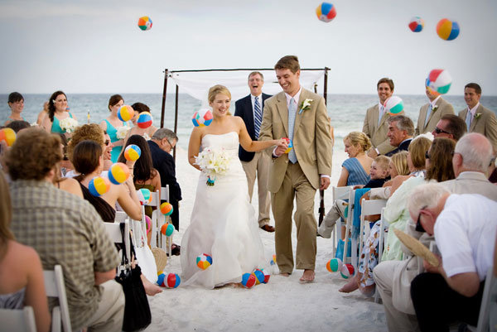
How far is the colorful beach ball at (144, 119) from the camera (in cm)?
580.5
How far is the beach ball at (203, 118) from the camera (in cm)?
555.1
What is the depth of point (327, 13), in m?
5.758
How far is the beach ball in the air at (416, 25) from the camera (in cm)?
627.7
